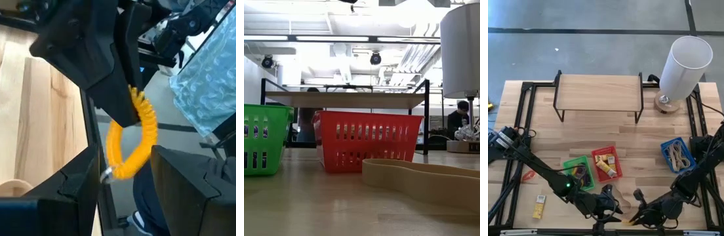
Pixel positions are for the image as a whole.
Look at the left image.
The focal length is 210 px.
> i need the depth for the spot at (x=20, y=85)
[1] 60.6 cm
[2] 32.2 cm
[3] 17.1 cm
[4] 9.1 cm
2
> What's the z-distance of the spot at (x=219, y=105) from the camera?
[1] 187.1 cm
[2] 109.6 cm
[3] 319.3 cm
1
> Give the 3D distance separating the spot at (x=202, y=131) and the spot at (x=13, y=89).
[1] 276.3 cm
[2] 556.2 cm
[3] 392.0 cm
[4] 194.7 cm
4
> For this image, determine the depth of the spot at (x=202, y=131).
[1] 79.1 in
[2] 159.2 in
1
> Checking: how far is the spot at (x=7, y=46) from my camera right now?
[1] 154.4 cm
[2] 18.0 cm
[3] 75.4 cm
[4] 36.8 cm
4
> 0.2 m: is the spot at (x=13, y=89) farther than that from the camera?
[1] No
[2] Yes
2
